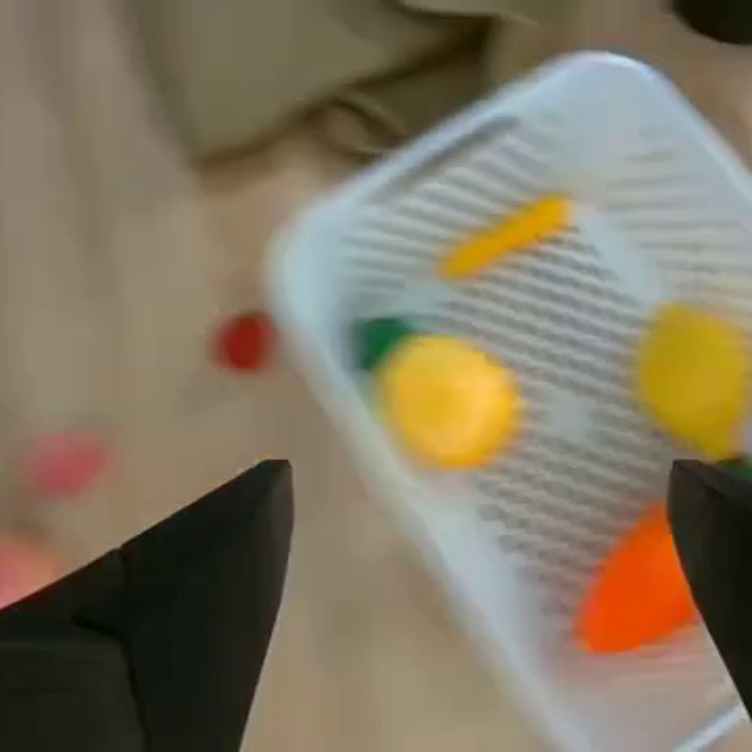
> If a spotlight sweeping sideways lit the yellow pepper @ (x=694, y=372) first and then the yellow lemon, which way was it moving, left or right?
left
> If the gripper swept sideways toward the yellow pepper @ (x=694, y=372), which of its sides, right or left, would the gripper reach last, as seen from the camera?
right
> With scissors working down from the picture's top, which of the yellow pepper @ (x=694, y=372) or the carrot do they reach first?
the carrot
